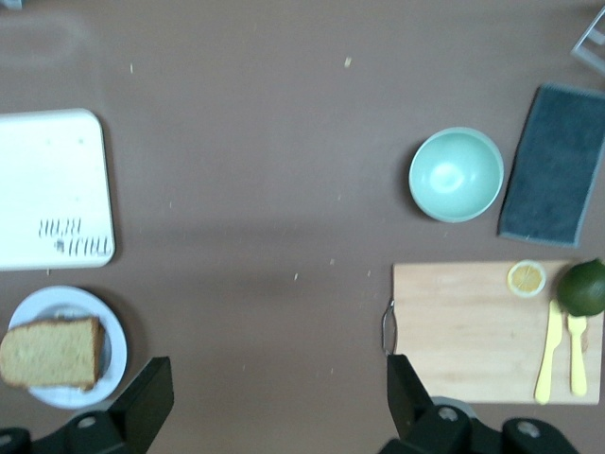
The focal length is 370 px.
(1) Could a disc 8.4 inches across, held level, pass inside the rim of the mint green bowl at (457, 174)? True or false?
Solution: false
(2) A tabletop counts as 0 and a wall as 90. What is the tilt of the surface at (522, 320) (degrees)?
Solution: around 0°
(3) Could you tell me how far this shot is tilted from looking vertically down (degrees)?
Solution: around 8°
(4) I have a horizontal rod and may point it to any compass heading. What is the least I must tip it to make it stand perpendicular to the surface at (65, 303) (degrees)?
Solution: around 69°
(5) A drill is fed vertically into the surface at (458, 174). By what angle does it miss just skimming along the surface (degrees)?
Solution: around 76°
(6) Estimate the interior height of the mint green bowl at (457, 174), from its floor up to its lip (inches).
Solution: around 1.7 inches
